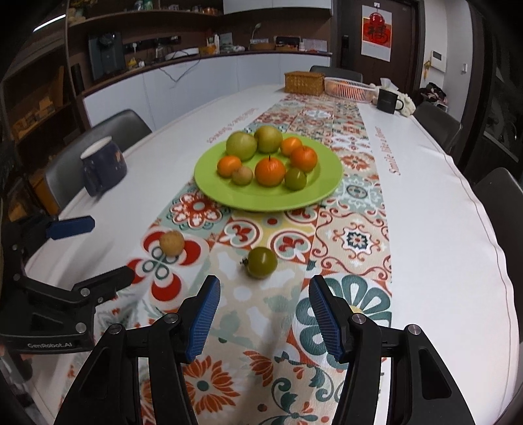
- How about the dark green round fruit at (x=260, y=263), does it exceed 2 inches across?
- no
- Where along the depth axis is the dark blue mug at (x=104, y=162), counting from the camera (inches)?
- approximately 10 inches
- Which is nearer to us in this shot, the wicker box at (x=298, y=81) or the green plate?
- the green plate
